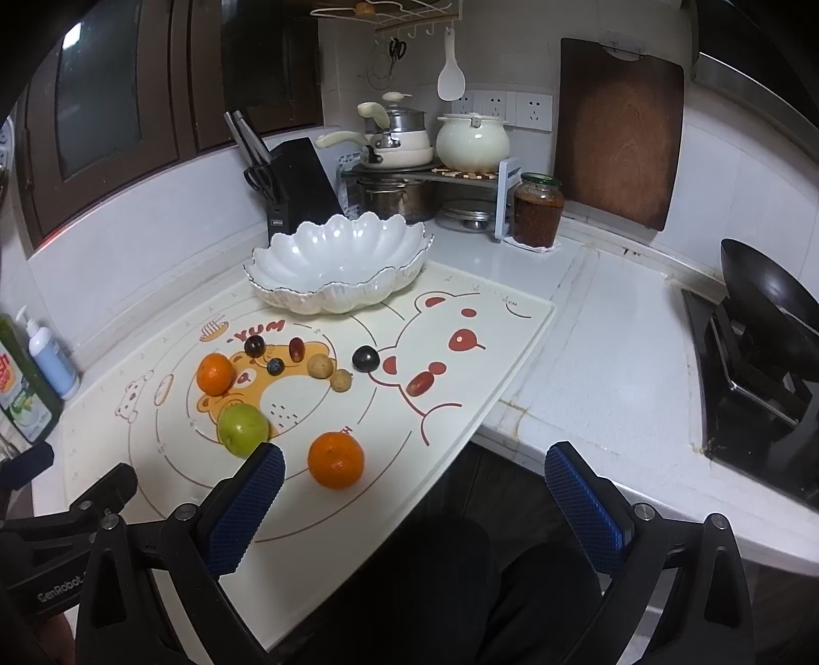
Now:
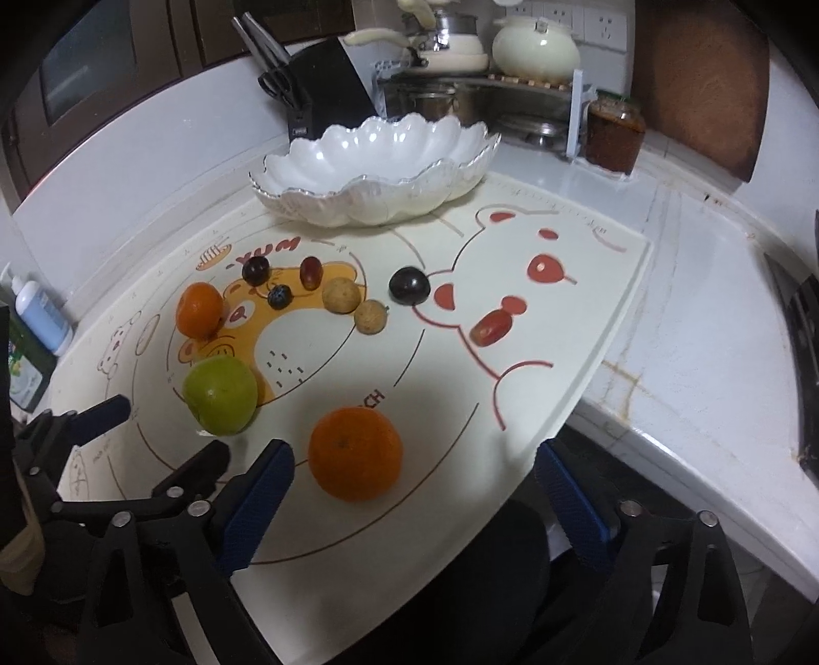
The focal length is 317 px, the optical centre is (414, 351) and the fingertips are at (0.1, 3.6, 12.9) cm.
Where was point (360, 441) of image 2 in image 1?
[339, 449]
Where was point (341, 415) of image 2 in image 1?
[328, 435]
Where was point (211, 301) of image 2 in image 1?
[225, 368]
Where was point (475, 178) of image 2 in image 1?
[414, 273]
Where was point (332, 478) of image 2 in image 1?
[323, 472]
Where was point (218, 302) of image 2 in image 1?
[230, 368]
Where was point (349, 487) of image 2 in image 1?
[333, 478]
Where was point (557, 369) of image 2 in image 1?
[464, 408]
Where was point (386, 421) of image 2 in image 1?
[355, 440]
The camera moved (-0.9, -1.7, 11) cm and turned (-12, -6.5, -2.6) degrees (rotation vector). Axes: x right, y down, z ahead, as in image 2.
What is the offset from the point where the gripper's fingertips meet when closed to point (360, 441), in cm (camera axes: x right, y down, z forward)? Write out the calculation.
In image 1: (339, 449)
Lens distortion: small
With the camera's turn undone = (339, 449) rotated by (12, 6.5, 2.6) degrees = (376, 376)
Parallax in y = 376 − 441 = -65 px
Pixels from centre = 376 − 351 = 25 px
Depth = (focal length × move down − pixels from centre × move ahead) / parallax = (317 × (-1.7) − 25 × 11) / (-65) = (-538.9 − 275) / (-65) = -813.9 / (-65) = 12.5 cm
Right of the camera ≈ -2.2 cm
Down from the camera ≈ 3.7 cm
From the fingertips = (right, down, depth) − fingertips = (-2.2, 3.7, 12.5) − (0.1, 3.6, 12.9) = (-2.3, 0.1, -0.4) cm
Would the fingertips close on that exact spot? maybe
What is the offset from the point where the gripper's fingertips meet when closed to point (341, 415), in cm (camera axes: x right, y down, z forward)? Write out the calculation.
In image 1: (328, 435)
Lens distortion: too large to triangulate
Depth ≈ 14.3 cm
Right of the camera ≈ -3.4 cm
Down from the camera ≈ 3.0 cm
From the fingertips = (right, down, depth) − fingertips = (-3.4, 3.0, 14.3) − (0.1, 3.6, 12.9) = (-3.5, -0.6, 1.4) cm
Would the fingertips close on that exact spot? no
